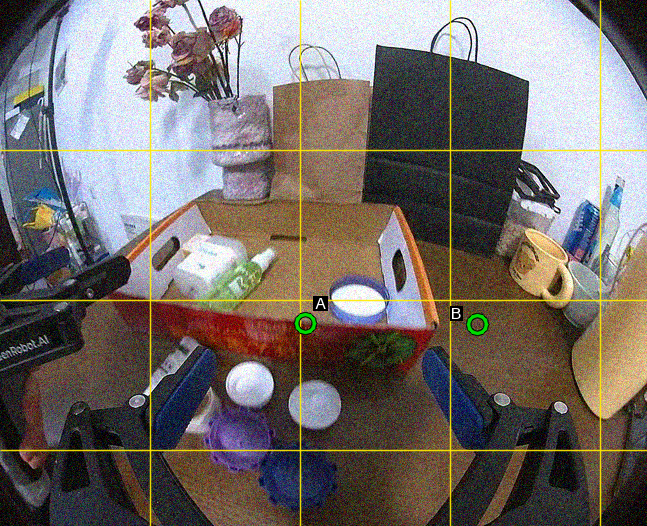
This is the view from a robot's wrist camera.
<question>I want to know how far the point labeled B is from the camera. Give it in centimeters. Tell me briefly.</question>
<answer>About 25.3 centimetres.</answer>
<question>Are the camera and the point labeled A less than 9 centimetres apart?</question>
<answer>No.</answer>
